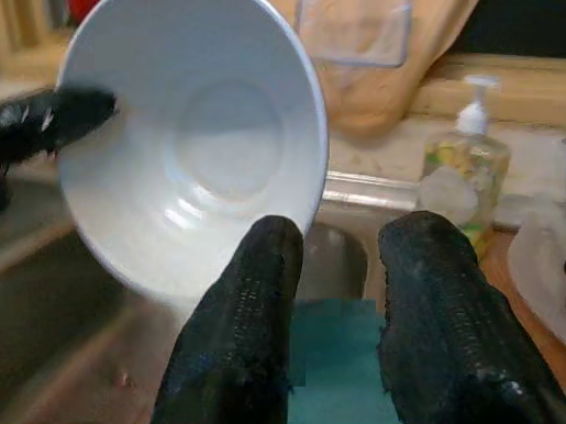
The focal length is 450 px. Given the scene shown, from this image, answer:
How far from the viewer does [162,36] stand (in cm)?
25.3

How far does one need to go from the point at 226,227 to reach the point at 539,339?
10.38 inches

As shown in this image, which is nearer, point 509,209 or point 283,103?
point 283,103

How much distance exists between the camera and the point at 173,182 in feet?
0.973

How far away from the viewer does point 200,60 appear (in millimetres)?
261

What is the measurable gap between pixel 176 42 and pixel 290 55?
77mm

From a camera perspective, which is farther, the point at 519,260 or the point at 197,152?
the point at 519,260

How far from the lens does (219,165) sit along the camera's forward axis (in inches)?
11.37

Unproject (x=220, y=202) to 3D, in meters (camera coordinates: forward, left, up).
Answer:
(0.290, 0.041, 0.007)

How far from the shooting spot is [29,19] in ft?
2.405

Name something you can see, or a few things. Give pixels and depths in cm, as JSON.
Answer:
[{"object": "white bowl", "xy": [191, 140], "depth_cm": 29.1}, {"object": "soap bottle", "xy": [458, 156], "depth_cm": 42.1}]

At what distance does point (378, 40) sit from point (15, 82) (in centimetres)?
59.8

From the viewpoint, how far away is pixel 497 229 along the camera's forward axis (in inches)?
19.93

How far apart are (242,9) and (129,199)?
139 millimetres

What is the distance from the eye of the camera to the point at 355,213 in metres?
0.539

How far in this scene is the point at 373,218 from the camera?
1.736 feet

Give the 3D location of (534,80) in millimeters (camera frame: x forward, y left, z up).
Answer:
(510, -305, 159)

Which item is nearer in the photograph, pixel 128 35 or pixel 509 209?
pixel 128 35
